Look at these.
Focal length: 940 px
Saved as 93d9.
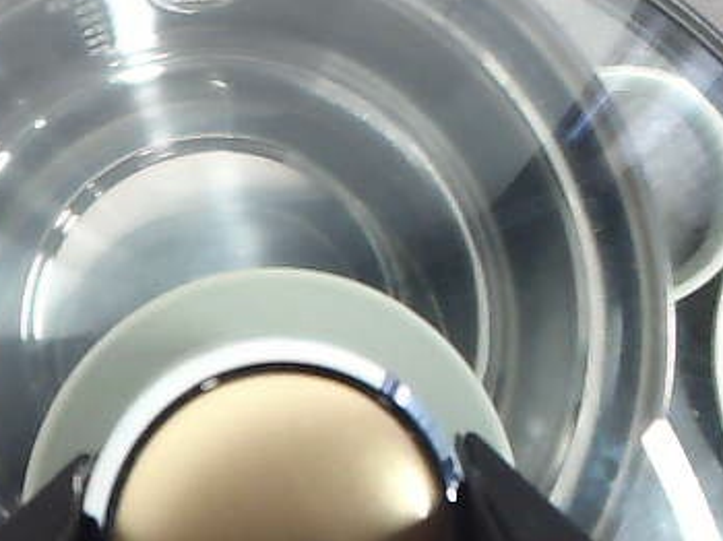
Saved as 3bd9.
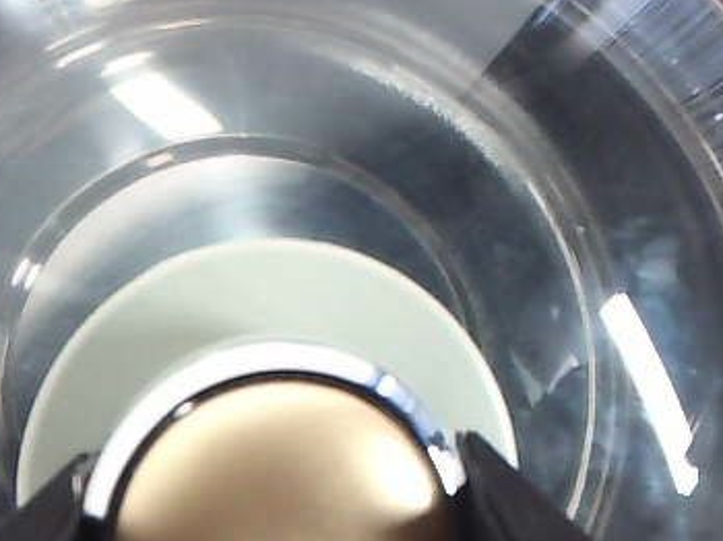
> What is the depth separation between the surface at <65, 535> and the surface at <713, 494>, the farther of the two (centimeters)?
11.9
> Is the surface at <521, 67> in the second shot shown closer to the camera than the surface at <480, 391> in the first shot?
no
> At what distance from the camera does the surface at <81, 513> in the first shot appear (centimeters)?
9.7
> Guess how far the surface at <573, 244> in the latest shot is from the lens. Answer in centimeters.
24.2
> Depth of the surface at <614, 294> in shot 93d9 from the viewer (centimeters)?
23.9
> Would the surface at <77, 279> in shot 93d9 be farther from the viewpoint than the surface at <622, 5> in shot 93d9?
yes
